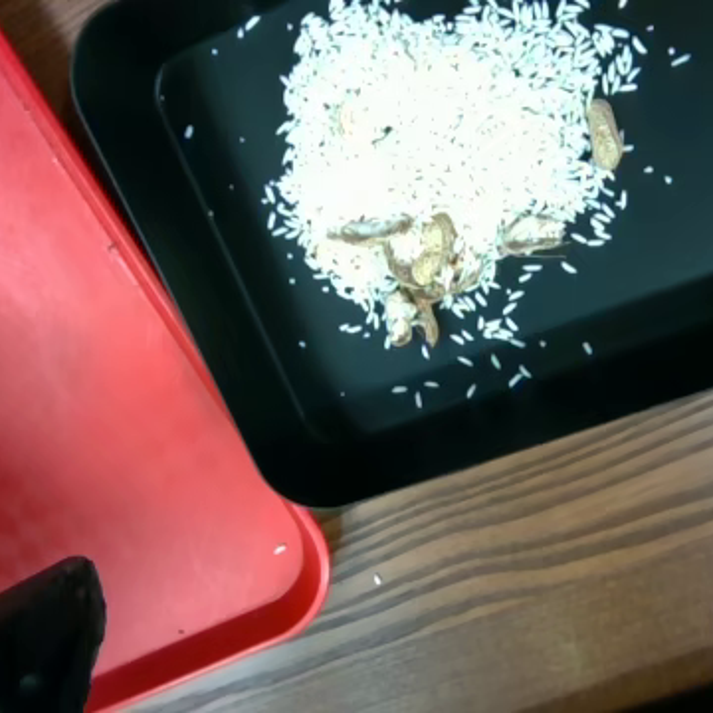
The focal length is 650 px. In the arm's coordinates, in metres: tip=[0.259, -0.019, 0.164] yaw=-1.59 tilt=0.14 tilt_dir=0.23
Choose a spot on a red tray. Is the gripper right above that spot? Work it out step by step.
Red tray: pixel (8, 434)
Spot straight below the gripper: (426, 321)
Offset right in the image: about -0.189 m
Offset up in the image: about -0.060 m
Image right, in the arm's axes = (cos(yaw), sin(yaw)) = (cos(-1.59), sin(-1.59)) = (-0.019, -1.000)
Image up, in the arm's axes = (-sin(yaw), cos(yaw)) = (1.000, -0.019)
Move = offset right * image right + offset up * image up = -0.189 * (-0.019, -1.000) + (-0.060) * (1.000, -0.019) = (-0.056, 0.190) m
Target = tip + move = (0.259, -0.019) + (-0.056, 0.190) = (0.203, 0.171) m
Distance to move = sqrt((-0.056)^2 + 0.190^2) = 0.198 m
Lined up (within 0.02 m)? 0.198 >= 0.02, so no
